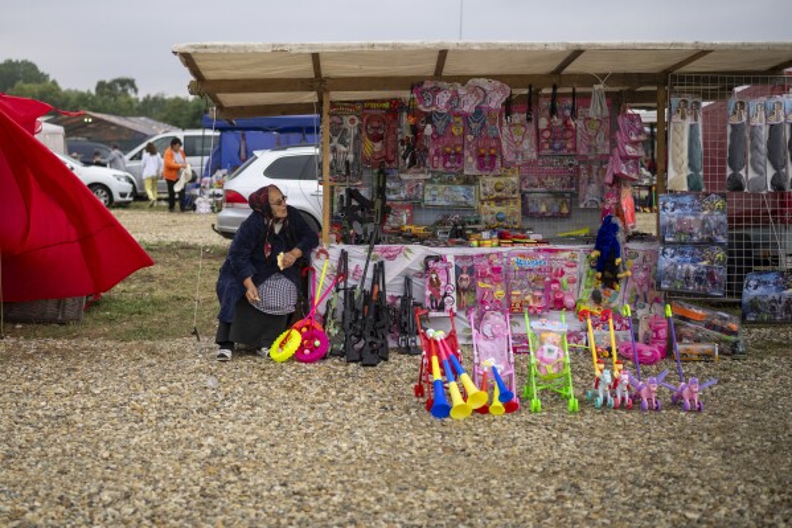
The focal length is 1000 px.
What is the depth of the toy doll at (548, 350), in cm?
657.8
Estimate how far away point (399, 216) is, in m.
9.15
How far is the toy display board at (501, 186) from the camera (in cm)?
913.3
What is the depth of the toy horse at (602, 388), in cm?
630.1
